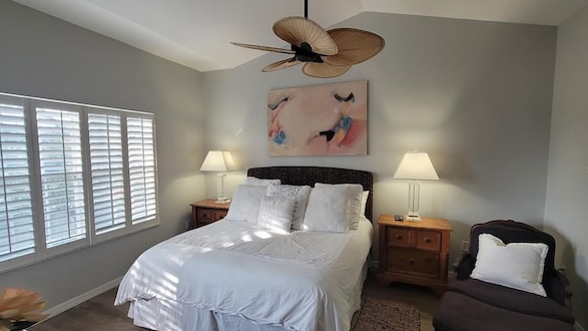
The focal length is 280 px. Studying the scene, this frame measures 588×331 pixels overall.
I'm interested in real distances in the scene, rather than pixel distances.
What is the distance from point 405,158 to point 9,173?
3.58 metres

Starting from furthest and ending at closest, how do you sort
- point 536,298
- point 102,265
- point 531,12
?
1. point 102,265
2. point 531,12
3. point 536,298

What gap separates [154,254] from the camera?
225cm

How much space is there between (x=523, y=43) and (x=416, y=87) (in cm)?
106

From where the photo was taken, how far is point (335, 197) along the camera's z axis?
2957 mm

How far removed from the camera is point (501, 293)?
203 centimetres

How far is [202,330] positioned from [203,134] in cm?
304

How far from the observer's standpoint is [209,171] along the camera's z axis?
4.15 meters

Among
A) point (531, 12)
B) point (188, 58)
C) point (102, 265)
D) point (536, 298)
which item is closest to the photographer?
point (536, 298)

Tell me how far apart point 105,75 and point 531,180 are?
463 centimetres

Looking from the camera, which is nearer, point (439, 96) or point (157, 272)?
point (157, 272)

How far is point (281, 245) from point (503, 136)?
258cm

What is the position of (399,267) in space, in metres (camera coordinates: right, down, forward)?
(1.14, 1.10, 2.97)

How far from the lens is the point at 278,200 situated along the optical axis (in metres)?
3.04

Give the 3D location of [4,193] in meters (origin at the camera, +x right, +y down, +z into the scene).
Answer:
(-2.30, 0.22, 2.25)

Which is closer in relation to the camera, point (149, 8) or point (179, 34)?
point (149, 8)

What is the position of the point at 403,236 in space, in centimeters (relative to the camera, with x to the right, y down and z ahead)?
(116, 75, 291)

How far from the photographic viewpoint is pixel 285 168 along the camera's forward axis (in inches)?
151

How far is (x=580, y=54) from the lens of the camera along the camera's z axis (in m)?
2.32

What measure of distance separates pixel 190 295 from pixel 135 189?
1.88 meters

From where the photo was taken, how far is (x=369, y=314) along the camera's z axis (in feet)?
8.30

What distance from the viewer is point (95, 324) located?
2466mm
